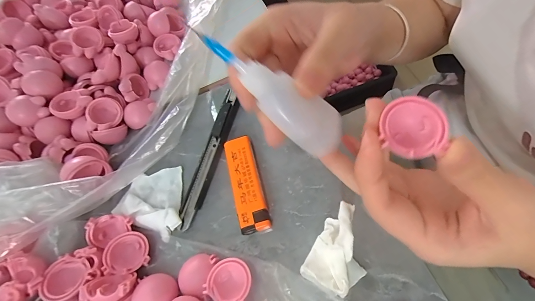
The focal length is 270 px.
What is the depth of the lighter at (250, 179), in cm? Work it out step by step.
Endpoints: (235, 138), (258, 231)
True size ≈ 7.9 cm
Size in pixels = √((258 - 235)² + (231 - 138)²) = 96 px
Depth = focal length · true size / size in pixels = 270 · 7.9 / 96 = 22.2 cm
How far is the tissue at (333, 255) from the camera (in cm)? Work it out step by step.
Endpoints: (354, 206), (314, 283)
True size ≈ 6.1 cm
Size in pixels = √((354 - 314)² + (283 - 206)²) = 87 px
Depth = focal length · true size / size in pixels = 270 · 6.1 / 87 = 18.9 cm
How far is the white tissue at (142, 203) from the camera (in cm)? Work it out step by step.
Endpoints: (165, 168), (165, 242)
True size ≈ 6.2 cm
Size in pixels = 242 - 168 = 74 px
Depth = focal length · true size / size in pixels = 270 · 6.2 / 74 = 22.6 cm
